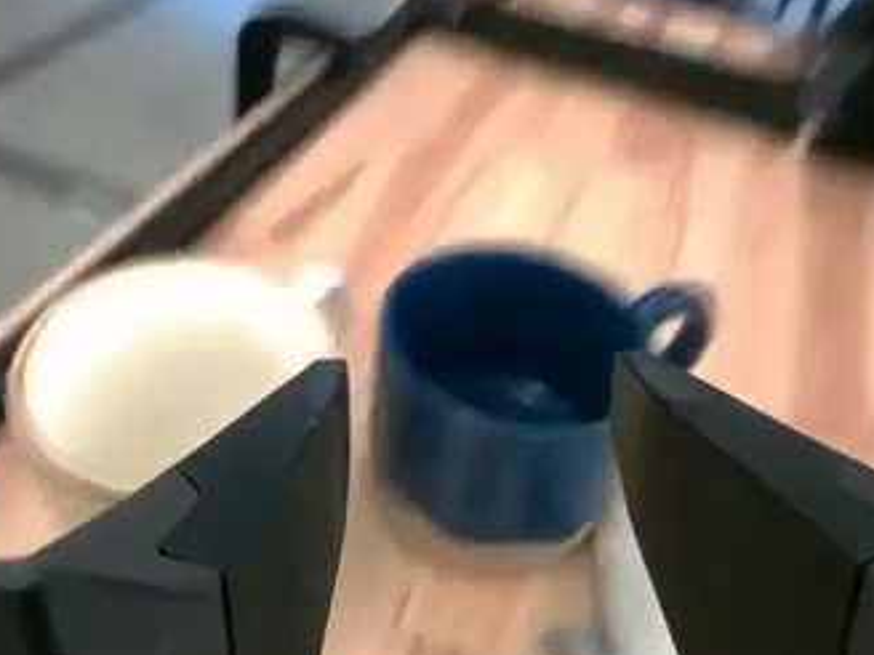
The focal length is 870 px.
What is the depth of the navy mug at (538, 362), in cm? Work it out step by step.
Real span ~ 11.3 cm
Edges: (505, 542), (558, 259)
Span in pixels = sqrt((558 - 505)**2 + (542 - 259)**2) = 288 px
Depth = focal length * real span / span in pixels = 870 * 11.3 / 288 = 34.1 cm
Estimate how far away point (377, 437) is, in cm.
34.5
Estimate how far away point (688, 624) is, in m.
0.085
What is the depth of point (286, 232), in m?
0.491
